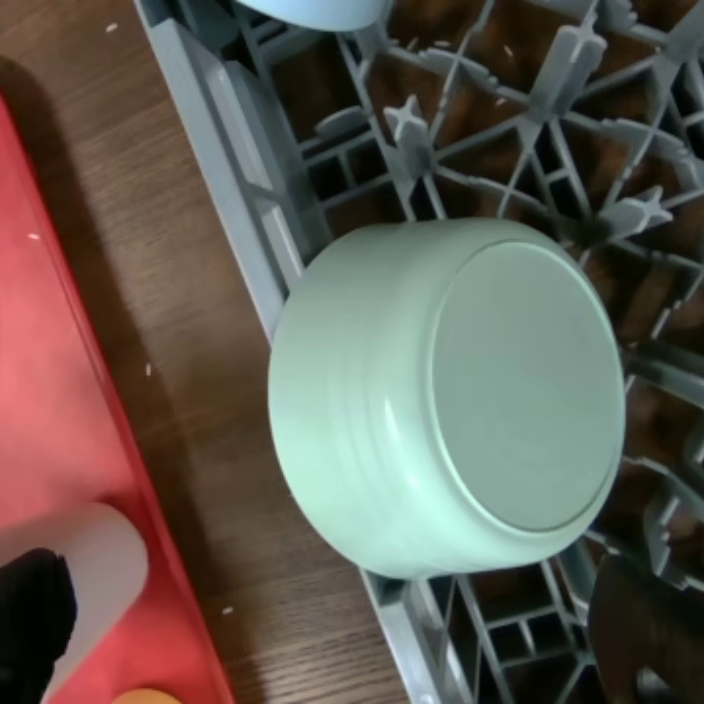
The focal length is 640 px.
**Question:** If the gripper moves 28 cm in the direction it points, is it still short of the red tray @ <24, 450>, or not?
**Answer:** No.

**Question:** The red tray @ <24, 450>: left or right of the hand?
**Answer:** Relative to the gripper, the red tray @ <24, 450> is on the left.

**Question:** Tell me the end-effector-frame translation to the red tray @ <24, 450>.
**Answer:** In the end effector's own frame, reaching the red tray @ <24, 450> takes a move of 15.9 cm to the left, 11.5 cm down and 20.7 cm forward.

